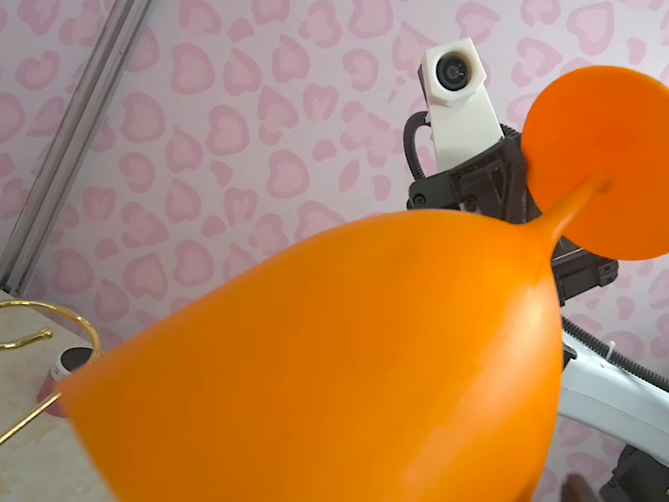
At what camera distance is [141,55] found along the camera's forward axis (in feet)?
2.61

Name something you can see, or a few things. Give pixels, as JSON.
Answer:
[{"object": "orange wine glass", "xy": [334, 429]}]

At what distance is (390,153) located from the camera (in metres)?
0.74

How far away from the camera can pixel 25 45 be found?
0.69 meters

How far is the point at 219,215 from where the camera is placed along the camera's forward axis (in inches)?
32.36

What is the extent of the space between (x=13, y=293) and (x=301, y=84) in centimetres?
54.3

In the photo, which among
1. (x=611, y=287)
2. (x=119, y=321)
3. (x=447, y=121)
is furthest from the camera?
(x=119, y=321)

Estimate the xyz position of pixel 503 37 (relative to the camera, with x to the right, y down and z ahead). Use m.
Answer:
(0.255, -0.303, 0.672)

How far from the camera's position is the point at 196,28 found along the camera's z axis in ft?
2.53

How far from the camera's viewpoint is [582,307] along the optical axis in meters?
0.70

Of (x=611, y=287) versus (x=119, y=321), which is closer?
(x=611, y=287)

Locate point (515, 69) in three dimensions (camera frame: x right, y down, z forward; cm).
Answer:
(27.5, -26.0, 67.6)

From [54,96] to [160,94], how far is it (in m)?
0.13

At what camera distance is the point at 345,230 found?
103mm

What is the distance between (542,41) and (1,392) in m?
0.83

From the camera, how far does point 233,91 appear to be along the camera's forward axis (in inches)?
30.63

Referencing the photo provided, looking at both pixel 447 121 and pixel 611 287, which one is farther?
pixel 611 287

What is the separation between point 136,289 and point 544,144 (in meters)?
0.80
